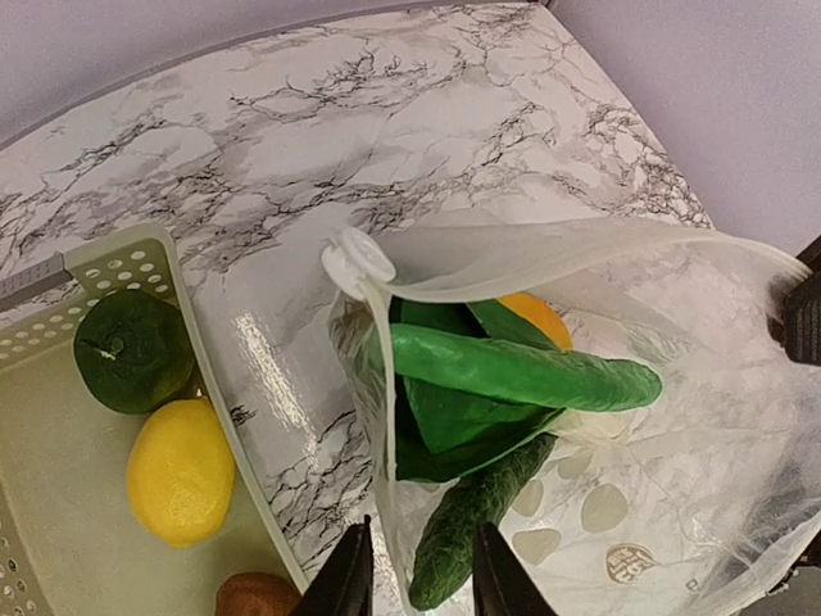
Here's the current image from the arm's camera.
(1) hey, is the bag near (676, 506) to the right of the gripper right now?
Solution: Yes
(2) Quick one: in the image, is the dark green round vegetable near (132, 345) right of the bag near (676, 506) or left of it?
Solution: Left
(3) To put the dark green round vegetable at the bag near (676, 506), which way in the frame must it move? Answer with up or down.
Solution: Down
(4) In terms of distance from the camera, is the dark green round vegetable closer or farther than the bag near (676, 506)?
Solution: Closer
